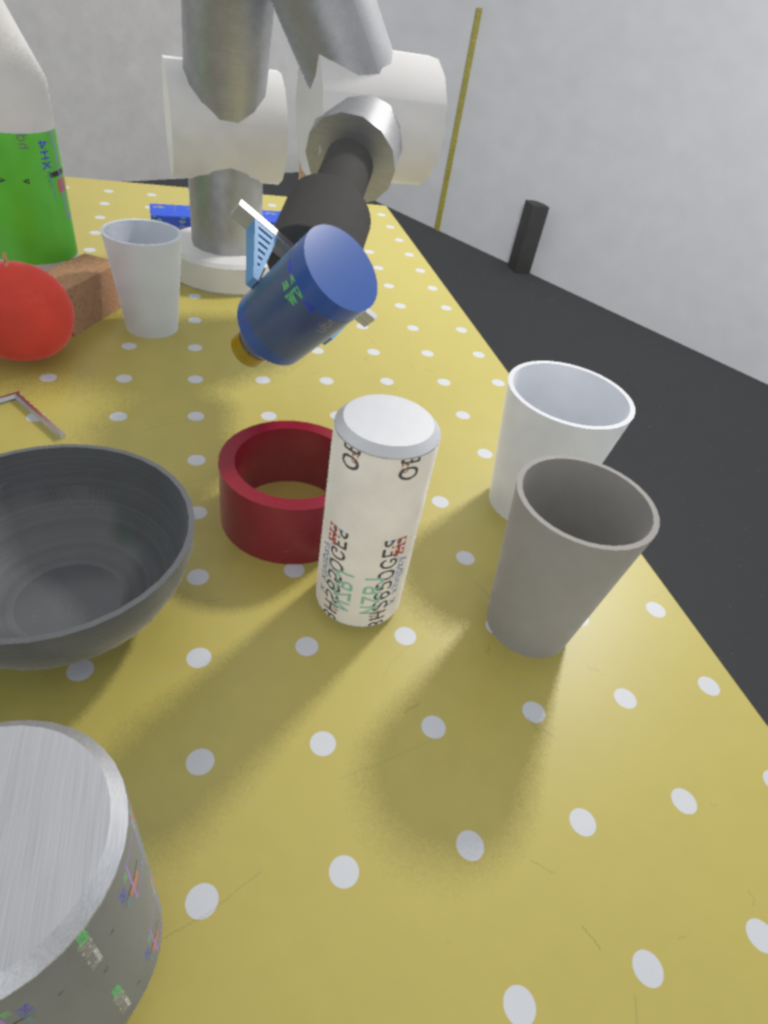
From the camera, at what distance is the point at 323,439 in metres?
0.428

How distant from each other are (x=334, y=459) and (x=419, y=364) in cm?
36.0

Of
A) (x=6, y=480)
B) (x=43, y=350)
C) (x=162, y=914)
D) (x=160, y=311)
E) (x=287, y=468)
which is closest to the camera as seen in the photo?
(x=162, y=914)

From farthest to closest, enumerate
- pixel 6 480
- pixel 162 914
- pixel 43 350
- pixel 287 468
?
pixel 43 350, pixel 287 468, pixel 6 480, pixel 162 914

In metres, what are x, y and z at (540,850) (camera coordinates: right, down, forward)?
(0.073, 0.159, 0.284)

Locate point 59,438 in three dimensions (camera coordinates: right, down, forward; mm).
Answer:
(-245, -55, 457)

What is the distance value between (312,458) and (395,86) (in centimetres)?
33.5

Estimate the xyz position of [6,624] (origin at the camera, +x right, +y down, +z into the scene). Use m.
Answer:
(-0.204, 0.061, 0.327)

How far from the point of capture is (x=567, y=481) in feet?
1.159

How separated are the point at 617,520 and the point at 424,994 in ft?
0.800

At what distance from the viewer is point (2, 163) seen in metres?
0.523

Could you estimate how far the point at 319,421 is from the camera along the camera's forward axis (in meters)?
0.524

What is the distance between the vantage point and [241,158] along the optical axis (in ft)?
2.015

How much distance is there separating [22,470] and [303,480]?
0.600ft

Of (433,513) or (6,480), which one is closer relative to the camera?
(6,480)

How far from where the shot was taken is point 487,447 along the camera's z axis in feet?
1.746

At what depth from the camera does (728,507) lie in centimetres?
186.2

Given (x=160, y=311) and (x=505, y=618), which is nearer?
(x=505, y=618)

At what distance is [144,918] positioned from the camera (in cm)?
20.0

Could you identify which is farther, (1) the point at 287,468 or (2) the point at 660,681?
(1) the point at 287,468

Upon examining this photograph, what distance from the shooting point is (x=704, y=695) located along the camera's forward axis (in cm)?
36.5

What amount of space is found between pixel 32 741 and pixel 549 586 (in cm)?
23.8

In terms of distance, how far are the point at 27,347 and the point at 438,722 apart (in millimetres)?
440
